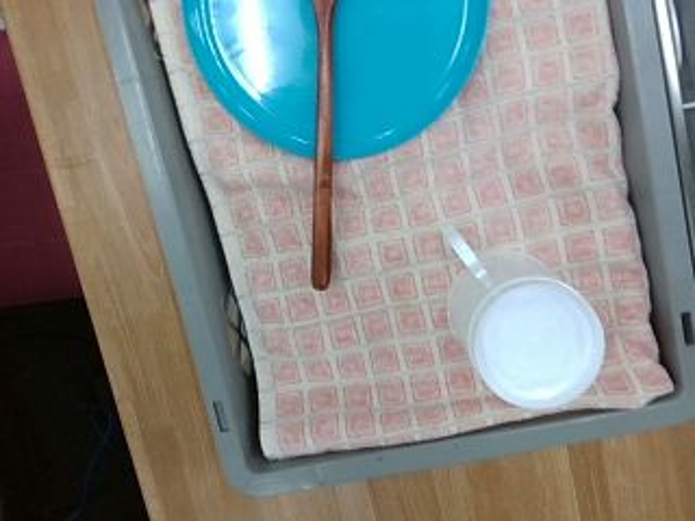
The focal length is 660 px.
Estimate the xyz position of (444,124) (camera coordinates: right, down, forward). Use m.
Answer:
(0.052, -0.081, 0.402)

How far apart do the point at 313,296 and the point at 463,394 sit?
0.11 m

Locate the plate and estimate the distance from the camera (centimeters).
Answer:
[392,77], 39.1 centimeters

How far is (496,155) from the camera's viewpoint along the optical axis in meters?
0.40

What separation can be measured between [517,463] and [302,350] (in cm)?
22.0

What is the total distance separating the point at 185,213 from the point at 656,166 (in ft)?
0.90

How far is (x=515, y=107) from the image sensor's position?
0.39 meters

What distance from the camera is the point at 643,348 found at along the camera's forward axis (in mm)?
397

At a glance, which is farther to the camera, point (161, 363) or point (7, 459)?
point (7, 459)

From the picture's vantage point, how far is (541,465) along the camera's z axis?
0.53m

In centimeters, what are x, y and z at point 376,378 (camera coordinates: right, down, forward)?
(1.2, 7.7, 42.7)

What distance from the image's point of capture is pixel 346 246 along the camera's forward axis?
1.361 ft

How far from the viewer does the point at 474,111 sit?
0.40 meters

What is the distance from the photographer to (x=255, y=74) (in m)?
0.40

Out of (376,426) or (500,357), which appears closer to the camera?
(500,357)

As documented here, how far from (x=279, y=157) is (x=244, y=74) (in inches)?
2.05

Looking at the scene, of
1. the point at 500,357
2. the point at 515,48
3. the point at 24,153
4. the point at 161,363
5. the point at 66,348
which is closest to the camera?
the point at 500,357

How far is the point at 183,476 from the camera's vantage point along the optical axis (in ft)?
1.80
